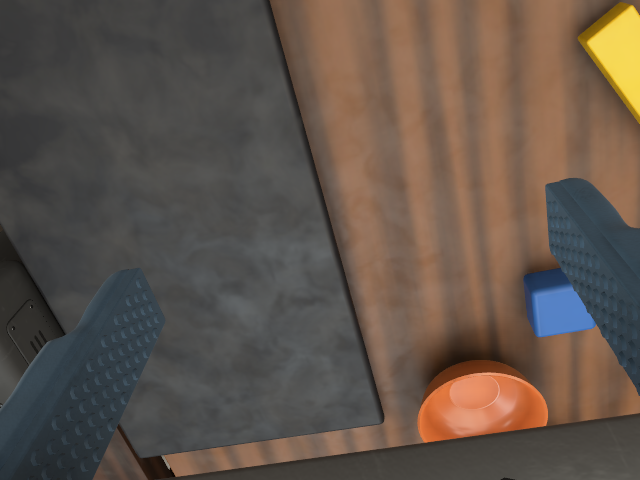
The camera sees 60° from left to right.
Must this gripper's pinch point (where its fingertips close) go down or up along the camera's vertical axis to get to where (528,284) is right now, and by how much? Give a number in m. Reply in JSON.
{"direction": "down", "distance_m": 0.033}

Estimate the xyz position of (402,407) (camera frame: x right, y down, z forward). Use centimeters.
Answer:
(8.6, 17.5, 58.2)

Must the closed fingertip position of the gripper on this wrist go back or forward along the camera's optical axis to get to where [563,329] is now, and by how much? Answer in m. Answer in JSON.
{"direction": "forward", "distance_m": 0.329}

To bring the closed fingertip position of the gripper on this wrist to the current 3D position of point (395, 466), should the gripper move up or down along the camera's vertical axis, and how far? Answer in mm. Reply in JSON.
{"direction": "down", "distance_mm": 21}

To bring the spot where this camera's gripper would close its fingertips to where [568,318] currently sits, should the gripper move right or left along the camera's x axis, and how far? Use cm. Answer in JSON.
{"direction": "right", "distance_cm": 20.8}

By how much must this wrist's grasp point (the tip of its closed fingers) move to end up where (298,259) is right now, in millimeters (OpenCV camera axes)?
(-24, 12, 328)

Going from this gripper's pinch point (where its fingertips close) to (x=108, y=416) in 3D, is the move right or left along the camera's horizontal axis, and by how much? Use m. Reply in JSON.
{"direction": "left", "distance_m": 0.054}

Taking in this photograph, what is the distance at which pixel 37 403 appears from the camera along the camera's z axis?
0.113m

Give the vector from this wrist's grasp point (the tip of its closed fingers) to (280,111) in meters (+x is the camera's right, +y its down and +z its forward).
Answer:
(-0.035, -0.102, 0.265)

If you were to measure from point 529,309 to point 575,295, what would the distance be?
0.042 meters

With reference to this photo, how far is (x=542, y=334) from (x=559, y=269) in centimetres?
5.9

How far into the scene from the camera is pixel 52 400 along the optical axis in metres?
0.114

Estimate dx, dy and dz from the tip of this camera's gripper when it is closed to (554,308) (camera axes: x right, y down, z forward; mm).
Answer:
(194, 53, 319)

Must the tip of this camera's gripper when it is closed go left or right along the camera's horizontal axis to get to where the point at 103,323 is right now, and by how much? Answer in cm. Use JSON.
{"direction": "left", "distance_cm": 5.8}

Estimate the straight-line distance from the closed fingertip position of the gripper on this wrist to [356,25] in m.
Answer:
0.294

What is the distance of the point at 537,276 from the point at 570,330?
0.055 m

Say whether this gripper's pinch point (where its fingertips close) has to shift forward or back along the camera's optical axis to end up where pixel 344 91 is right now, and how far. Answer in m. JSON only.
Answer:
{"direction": "forward", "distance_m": 0.270}

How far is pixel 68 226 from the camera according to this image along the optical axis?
47.7 cm

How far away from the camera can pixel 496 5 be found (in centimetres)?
39.0

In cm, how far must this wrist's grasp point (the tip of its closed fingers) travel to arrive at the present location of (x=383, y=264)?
34.8
